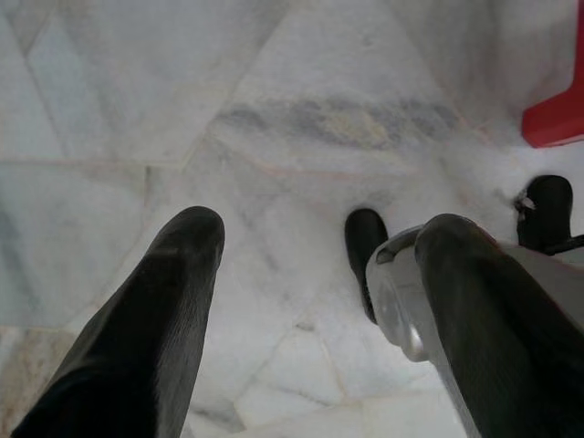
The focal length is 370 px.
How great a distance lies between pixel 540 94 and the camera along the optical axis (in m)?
0.572

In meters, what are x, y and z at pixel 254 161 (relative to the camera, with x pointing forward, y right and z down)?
(0.615, -0.066, -0.095)

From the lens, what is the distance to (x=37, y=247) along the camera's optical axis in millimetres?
663

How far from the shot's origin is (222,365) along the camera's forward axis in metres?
0.664

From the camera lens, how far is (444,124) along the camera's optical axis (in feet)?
1.922

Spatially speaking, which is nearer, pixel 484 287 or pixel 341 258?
pixel 484 287

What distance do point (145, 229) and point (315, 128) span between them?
0.343m

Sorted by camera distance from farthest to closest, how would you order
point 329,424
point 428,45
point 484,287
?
point 329,424, point 428,45, point 484,287

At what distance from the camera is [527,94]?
22.54 inches

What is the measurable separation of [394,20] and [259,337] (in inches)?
22.42

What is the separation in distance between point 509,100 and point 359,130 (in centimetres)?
23.8

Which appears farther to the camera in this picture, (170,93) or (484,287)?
(170,93)

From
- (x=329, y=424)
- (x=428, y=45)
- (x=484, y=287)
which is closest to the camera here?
(x=484, y=287)

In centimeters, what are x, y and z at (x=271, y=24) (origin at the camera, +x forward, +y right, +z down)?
(58.5, -3.5, -30.9)

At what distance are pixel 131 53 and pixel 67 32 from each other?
0.114 metres

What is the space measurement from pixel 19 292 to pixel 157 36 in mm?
523

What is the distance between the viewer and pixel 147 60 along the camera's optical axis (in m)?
0.608

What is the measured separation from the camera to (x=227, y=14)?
1.927 feet

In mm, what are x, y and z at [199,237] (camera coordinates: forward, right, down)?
(88, -23, 5)

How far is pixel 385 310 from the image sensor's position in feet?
1.076

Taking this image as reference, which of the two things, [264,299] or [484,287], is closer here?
[484,287]

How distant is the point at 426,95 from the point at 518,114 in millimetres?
148

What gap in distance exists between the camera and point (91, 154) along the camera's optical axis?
25.02 inches
